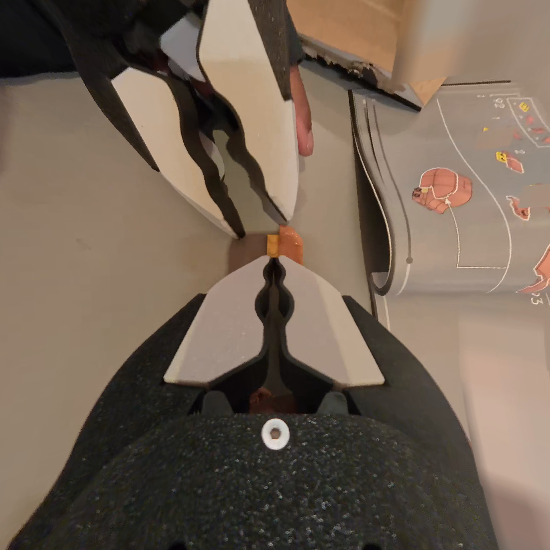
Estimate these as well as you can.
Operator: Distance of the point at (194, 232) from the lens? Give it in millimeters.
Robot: About 163 mm.
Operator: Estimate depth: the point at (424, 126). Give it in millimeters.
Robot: Depth: 165 mm.
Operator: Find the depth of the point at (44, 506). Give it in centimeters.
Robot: That's 4.3 cm.
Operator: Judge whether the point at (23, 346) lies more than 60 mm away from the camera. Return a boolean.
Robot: True
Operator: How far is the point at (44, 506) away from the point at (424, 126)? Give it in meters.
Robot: Roughly 0.244 m.
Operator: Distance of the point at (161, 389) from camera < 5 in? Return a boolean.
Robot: True
